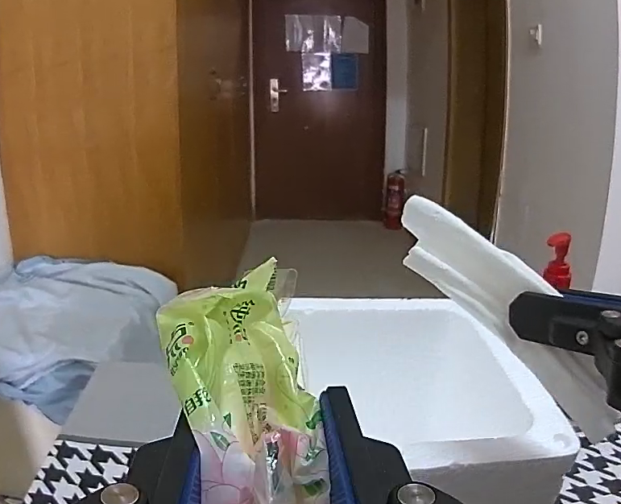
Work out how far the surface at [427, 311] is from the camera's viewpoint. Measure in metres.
0.341m
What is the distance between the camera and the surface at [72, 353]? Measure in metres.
1.010m
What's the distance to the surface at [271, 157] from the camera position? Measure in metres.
3.863m
